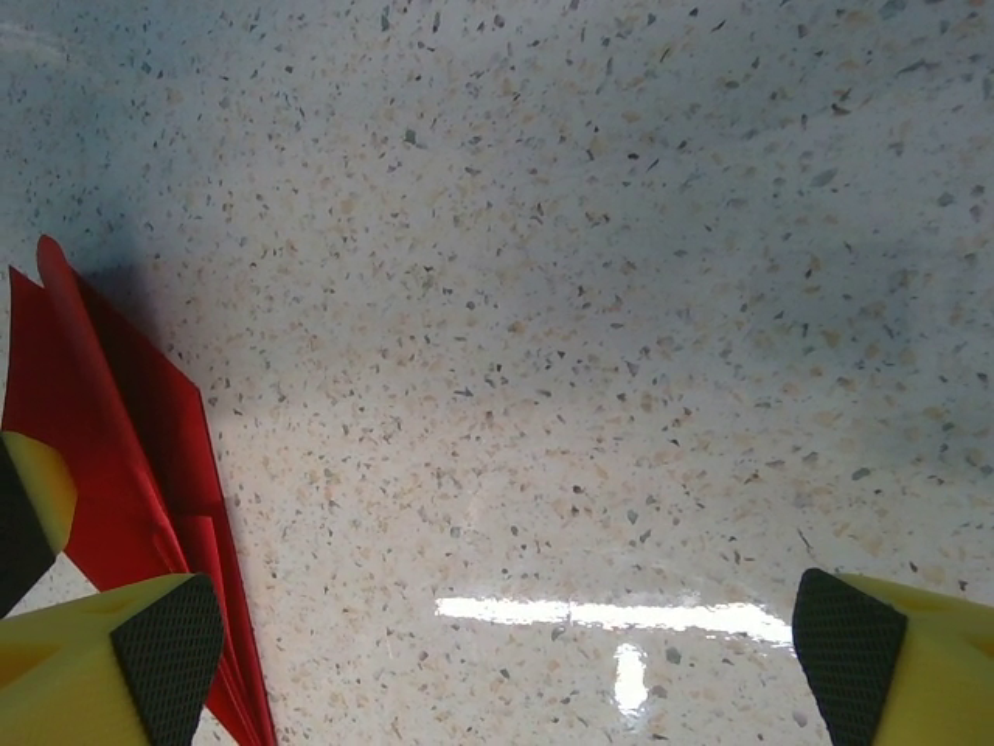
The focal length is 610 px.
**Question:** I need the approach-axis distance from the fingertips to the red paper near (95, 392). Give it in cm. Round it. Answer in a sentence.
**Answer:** For the fingertips to be even with the red paper near (95, 392), the arm must advance 12cm.

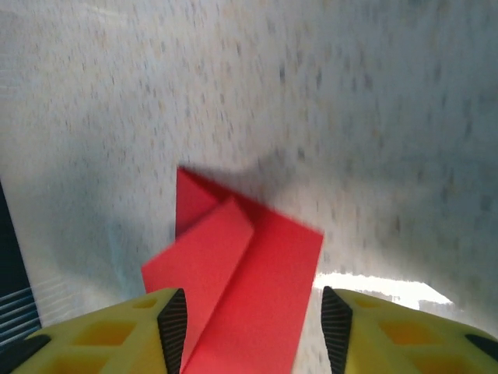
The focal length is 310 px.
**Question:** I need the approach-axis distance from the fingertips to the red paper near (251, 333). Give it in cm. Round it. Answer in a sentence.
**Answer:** For the fingertips to be even with the red paper near (251, 333), the arm must advance 4cm.

